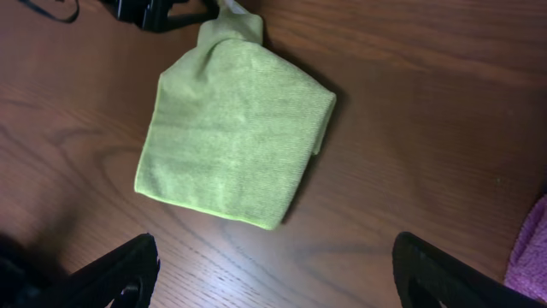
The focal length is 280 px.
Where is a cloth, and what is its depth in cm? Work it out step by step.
Position in the image: (242, 111)
Edge pixels: (206, 212), (262, 46)
Size in the image = sqrt((262 - 206)^2 + (212 - 46)^2) = 175 px
Actual size ≈ 19.9 cm
Depth = focal length * actual size / size in the image = 280 * 19.9 / 175 = 31.8 cm
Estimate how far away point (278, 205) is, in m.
0.29
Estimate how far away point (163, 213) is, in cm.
34.1
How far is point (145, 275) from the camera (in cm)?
8.8
